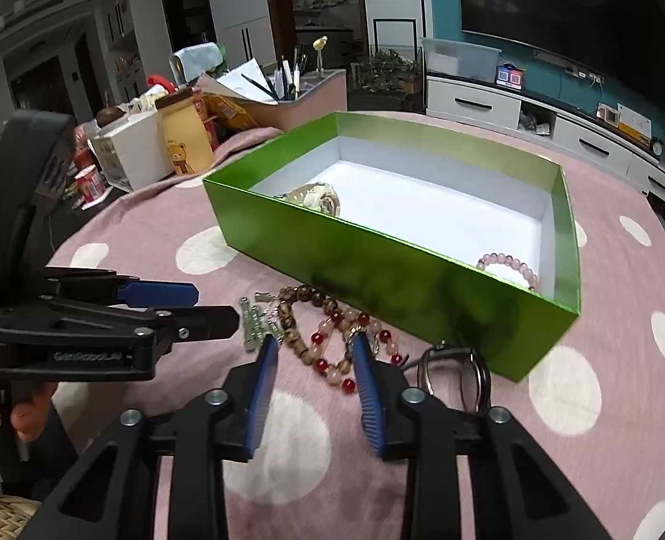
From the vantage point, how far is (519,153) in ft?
0.758

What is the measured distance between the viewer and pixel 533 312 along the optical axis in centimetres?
11.4

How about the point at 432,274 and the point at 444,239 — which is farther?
the point at 444,239

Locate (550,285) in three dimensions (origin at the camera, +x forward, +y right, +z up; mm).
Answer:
(162, 153, -11)

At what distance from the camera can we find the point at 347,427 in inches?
5.74

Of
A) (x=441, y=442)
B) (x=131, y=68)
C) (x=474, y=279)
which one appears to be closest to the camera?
(x=441, y=442)

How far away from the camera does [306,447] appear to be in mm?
138

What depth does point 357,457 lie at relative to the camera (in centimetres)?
13.3

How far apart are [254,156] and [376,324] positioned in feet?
0.618

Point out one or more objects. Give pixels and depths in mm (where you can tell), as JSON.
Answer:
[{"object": "pink bead bracelet", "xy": [507, 261]}, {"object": "open green box", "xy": [391, 263], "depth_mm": 154}]

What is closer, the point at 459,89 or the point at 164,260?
the point at 164,260

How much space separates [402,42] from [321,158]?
6.440 feet

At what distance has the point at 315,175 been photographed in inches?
13.47

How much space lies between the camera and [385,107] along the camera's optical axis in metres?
1.557

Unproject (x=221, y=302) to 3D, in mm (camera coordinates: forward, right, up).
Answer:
(217, -87, -26)

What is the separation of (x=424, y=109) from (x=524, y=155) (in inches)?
68.35

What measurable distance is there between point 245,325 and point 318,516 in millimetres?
135

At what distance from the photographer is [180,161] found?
14.98 inches
